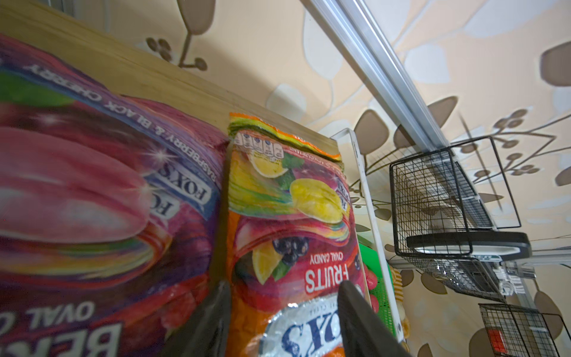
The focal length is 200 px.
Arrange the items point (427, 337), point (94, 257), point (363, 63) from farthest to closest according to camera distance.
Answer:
point (427, 337) > point (363, 63) > point (94, 257)

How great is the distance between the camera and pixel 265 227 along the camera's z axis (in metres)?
0.109

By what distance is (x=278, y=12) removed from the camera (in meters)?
0.216

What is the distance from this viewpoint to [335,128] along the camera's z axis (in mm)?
340

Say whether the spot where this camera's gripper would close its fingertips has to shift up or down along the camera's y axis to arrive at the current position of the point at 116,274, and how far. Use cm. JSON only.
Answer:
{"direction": "up", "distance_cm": 2.0}

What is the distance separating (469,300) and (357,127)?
84.8 cm

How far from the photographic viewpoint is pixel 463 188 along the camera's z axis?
0.368 m

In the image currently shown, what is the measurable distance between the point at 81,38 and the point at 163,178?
0.290 feet

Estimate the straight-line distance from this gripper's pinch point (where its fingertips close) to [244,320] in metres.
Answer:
0.021

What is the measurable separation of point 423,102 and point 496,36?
0.268 feet

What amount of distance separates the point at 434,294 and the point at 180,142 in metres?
1.075

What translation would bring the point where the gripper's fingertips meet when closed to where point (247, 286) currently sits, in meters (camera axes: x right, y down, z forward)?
(-0.017, -0.002, 0.002)

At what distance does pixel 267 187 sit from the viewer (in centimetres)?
12.1

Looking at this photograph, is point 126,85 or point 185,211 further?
point 126,85

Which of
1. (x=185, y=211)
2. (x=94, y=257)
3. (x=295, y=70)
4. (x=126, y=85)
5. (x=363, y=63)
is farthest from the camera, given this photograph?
(x=295, y=70)

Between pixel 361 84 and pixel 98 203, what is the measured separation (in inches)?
11.43

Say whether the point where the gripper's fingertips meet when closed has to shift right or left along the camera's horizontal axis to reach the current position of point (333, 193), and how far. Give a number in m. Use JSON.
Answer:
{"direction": "right", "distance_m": 0.039}

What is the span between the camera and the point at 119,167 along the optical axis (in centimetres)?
7.7

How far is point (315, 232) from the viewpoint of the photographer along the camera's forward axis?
12.7cm

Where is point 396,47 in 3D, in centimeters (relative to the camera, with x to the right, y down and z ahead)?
(12.9, -14.2, 23.0)

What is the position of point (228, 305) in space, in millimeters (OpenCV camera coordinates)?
(-26, 54, 91)

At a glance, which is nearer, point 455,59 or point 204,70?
point 455,59

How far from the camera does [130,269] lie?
71 mm

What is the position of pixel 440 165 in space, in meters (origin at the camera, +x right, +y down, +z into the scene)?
(0.255, -0.020, 0.326)

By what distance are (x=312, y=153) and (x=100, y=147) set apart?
131 millimetres

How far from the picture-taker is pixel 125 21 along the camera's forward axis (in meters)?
0.244
